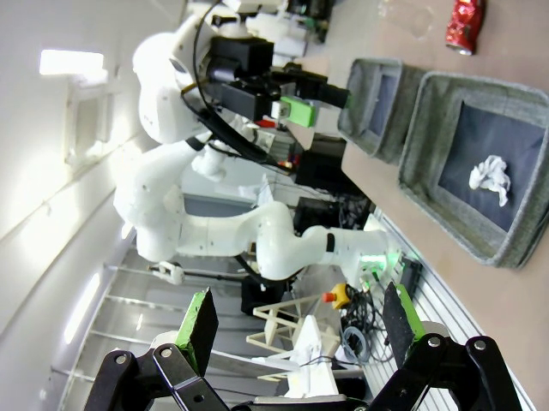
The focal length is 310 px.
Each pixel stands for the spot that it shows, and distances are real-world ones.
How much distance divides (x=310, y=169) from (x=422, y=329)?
1.919 metres

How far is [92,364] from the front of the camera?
2512 millimetres

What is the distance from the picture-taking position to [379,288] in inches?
34.99

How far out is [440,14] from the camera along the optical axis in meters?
0.513

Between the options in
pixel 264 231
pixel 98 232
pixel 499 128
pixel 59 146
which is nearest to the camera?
pixel 499 128

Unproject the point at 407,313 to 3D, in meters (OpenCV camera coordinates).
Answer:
(0.052, 0.038, 0.109)

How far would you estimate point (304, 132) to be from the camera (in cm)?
206.3

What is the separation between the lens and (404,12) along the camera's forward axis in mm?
559

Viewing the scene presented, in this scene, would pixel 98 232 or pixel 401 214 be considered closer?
pixel 401 214

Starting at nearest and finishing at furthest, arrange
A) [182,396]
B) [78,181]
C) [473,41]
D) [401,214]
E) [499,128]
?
[182,396] < [499,128] < [473,41] < [401,214] < [78,181]

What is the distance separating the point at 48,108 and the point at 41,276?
1.295 meters

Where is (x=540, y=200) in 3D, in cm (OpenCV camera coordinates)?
(30.4, -1.4, 26.2)

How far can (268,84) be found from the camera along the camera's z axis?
1.047ft

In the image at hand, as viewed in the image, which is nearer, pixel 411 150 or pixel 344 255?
pixel 411 150

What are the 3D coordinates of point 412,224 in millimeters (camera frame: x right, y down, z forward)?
(284, 23, 598)

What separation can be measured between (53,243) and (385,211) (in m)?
2.548

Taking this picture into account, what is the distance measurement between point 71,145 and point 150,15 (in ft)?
7.955

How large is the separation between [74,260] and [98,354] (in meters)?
1.002

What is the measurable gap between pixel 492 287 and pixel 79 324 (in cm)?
350.9

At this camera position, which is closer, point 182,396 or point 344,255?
point 182,396

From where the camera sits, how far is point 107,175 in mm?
3265

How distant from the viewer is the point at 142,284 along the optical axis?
3.842 metres

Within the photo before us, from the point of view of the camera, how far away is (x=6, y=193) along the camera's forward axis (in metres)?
1.455
